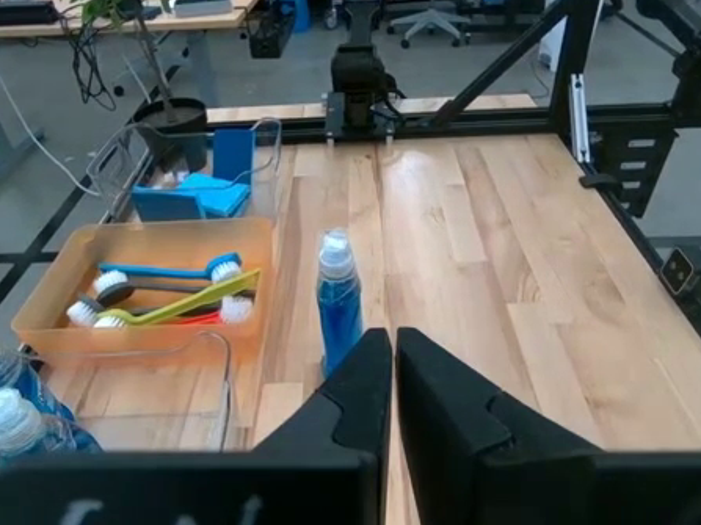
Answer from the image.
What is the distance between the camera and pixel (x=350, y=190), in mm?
811 mm
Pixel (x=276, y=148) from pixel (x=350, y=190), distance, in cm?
19.3 cm
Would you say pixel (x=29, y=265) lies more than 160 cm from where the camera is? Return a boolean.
true
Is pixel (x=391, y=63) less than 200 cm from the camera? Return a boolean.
false
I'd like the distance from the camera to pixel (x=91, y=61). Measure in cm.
321.6 cm
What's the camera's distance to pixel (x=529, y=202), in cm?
76.1 cm
